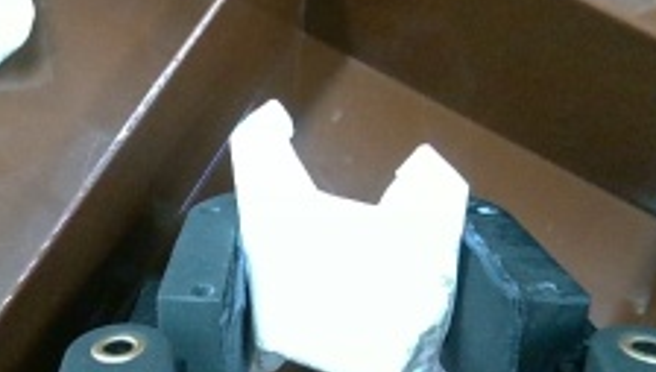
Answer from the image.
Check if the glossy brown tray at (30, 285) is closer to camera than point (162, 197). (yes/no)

Yes

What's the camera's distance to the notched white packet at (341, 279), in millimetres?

Around 86 millimetres

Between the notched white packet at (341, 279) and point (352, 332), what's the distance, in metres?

Around 0.007 metres

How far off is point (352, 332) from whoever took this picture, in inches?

Around 3.4 inches

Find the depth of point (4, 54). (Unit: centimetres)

Around 13.9 centimetres

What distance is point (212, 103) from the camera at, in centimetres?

Around 11.8 centimetres

